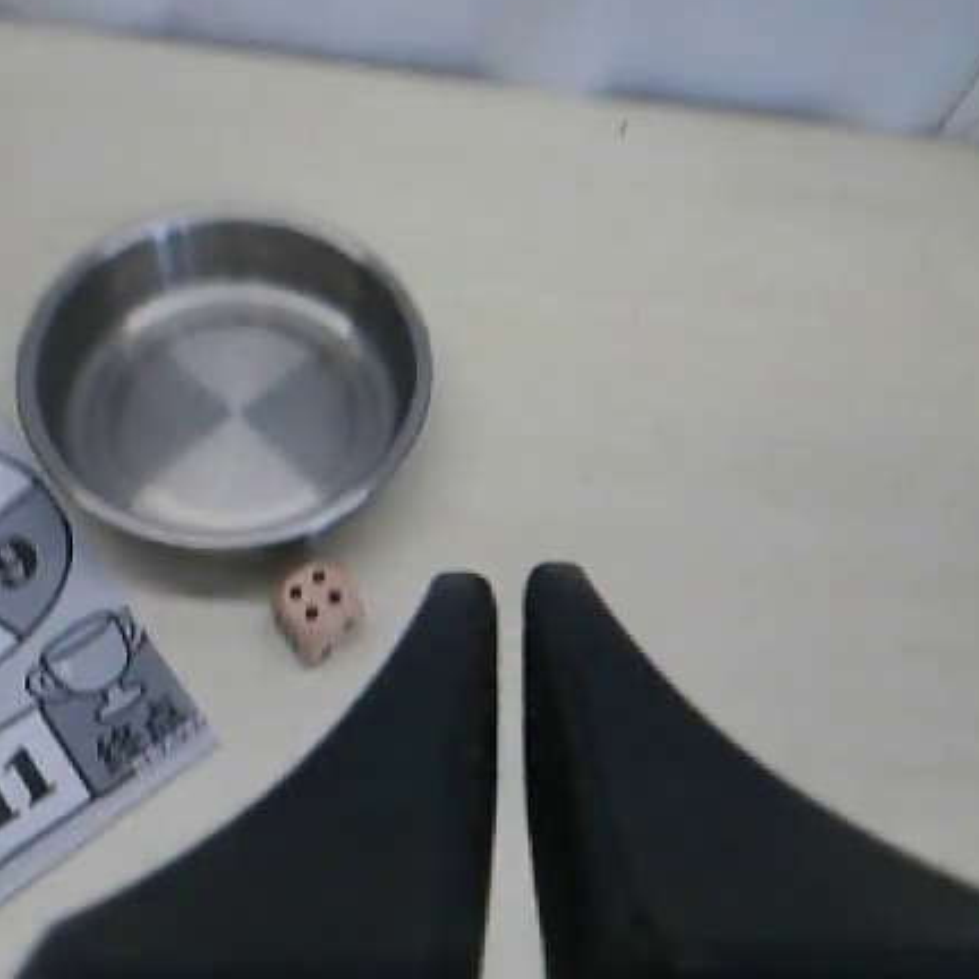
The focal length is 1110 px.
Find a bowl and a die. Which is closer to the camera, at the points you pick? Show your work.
Bowl: pixel (227, 368), depth ≈ 54.9 cm
Die: pixel (318, 606), depth ≈ 45.7 cm
Comparison: 45.7 < 54.9
Closer to the camera: die
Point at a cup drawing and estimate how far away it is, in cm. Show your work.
Location: (87, 660)
Edges: (64, 630), (121, 712)
Apparent size = √((121 - 64)² + (712 - 630)²) = 100 px
True size ≈ 4.3 cm
Distance from the camera = focal length · true size / apparent size = 1110 · 4.3 / 100 = 47.7 cm
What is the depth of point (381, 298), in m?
0.538
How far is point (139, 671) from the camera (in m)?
0.464
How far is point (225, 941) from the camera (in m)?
0.054
